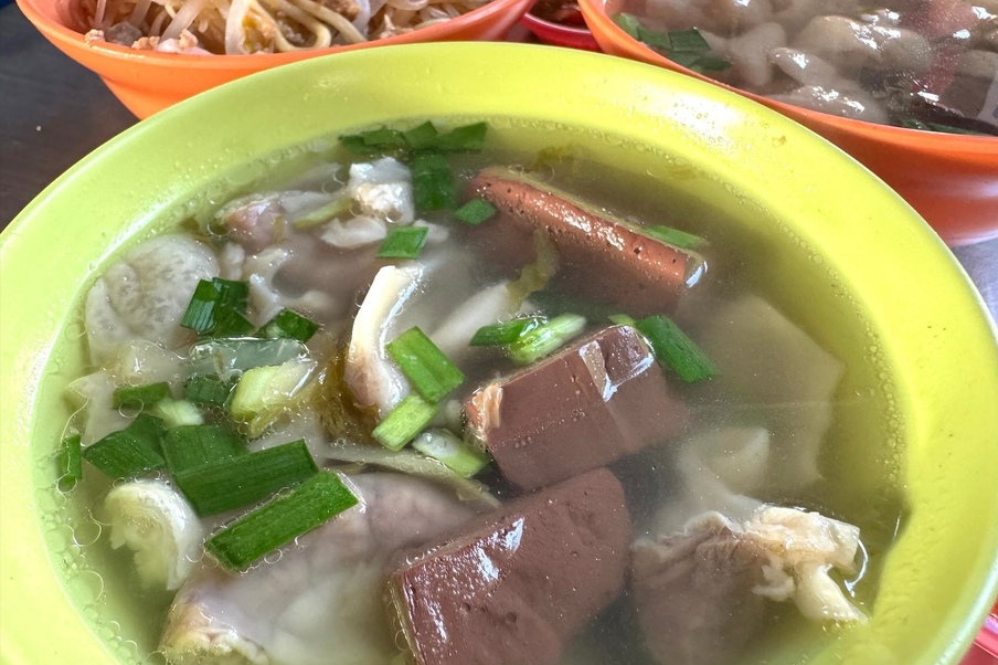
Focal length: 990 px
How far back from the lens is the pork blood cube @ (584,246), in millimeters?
About 196mm from the camera.

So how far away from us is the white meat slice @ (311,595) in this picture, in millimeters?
The camera is 150mm from the white meat slice @ (311,595).

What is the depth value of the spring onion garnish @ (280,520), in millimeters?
Estimated at 151mm.

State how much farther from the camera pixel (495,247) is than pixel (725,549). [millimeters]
It's 47mm farther away.

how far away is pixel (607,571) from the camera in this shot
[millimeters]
I'd estimate 154mm.

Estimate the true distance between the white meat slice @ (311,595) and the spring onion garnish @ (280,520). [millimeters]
Roughly 12mm.

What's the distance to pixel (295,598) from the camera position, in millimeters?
Close to 150mm.

